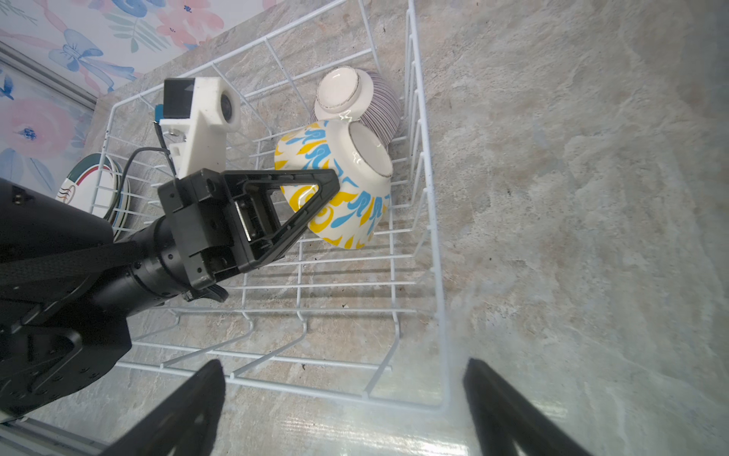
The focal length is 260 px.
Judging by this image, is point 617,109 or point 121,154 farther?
point 121,154

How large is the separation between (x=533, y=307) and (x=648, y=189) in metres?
0.133

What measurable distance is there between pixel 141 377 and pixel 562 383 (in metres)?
0.536

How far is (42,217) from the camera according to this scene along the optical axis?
0.141 meters

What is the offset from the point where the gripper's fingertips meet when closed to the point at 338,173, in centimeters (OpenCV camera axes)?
(-0.4, -8.9, 10.1)

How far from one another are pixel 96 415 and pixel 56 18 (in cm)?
71.9

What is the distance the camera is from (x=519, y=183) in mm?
257

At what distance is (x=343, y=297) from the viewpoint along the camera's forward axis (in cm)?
30.1

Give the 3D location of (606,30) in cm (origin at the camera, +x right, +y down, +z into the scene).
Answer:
(26.5, -18.7, 25.9)

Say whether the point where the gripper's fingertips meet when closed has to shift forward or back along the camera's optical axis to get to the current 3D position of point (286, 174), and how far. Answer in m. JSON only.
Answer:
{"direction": "forward", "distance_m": 0.091}

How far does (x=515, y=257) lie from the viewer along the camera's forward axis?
0.800ft

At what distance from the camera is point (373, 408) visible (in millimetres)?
260

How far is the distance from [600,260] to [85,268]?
1.252 ft

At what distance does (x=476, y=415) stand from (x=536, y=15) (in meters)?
0.391

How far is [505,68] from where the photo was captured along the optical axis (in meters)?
0.290

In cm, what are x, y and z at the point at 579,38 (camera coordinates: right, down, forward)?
(24.6, -18.6, 26.7)

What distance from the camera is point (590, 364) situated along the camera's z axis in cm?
20.7

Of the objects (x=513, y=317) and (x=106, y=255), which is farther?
(x=513, y=317)

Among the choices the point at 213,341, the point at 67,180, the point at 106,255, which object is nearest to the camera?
the point at 106,255

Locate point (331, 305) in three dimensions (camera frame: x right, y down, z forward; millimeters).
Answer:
(-16, 87, 305)

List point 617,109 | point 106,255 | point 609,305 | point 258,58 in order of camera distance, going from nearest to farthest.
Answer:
point 106,255 → point 609,305 → point 617,109 → point 258,58

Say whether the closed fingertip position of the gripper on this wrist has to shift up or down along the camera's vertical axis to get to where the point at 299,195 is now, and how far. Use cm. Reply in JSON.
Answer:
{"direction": "up", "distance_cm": 7.4}

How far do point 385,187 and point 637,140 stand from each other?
0.763 ft

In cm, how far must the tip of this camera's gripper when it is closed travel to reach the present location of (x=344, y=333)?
20.6

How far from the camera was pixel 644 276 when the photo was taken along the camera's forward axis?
20.7 centimetres

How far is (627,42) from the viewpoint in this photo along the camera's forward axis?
250 millimetres

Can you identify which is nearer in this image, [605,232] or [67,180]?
[605,232]
